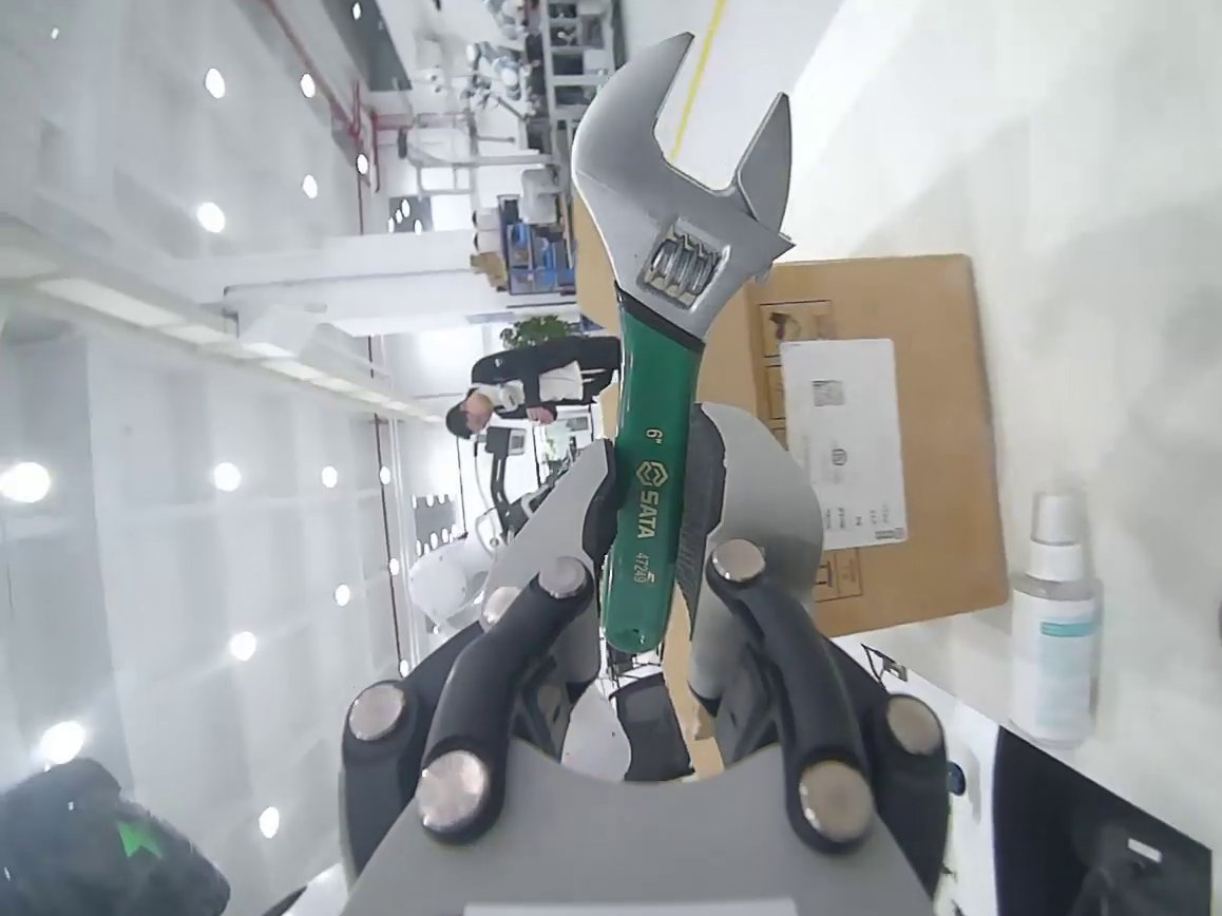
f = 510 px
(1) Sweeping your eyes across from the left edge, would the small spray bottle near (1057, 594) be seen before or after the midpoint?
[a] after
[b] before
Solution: a
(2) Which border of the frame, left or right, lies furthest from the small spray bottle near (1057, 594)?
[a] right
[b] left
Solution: b
